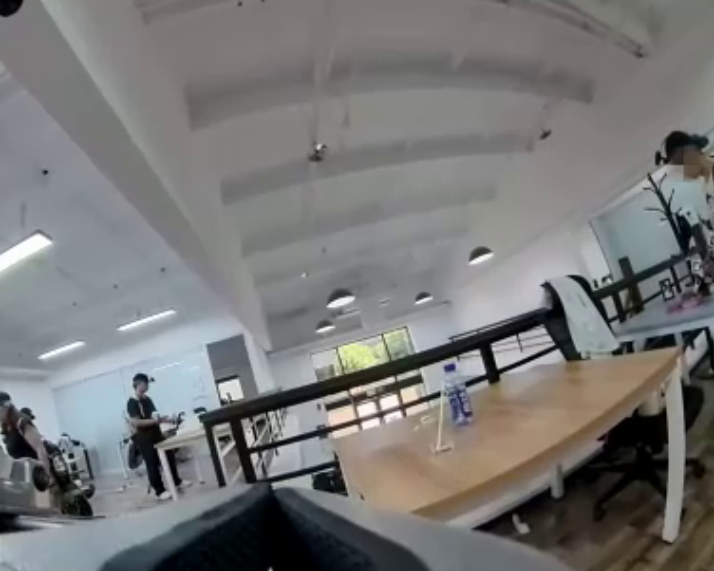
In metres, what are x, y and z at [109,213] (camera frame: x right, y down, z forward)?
(-2.973, -1.084, 2.765)

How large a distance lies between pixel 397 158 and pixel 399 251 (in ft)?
10.409

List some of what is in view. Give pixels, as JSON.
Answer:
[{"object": "straw", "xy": [441, 420]}]

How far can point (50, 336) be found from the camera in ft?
12.563

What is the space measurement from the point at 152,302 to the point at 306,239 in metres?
3.470

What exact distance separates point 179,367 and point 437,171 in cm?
609.9

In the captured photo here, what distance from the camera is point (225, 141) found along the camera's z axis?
9.820 ft

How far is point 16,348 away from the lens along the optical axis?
3.023m

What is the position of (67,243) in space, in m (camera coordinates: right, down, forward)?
(-3.753, -0.800, 2.658)

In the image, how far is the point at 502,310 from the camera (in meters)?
6.817

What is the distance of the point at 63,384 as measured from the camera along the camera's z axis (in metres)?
3.753

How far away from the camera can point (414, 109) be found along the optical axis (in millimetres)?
3797

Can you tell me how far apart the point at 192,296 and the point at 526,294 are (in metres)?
7.073

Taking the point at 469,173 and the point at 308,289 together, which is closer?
the point at 469,173

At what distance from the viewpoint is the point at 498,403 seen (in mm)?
1070

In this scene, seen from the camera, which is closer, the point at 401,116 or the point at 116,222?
the point at 116,222

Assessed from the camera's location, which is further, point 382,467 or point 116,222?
point 116,222

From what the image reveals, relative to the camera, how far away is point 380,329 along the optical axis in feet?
23.366
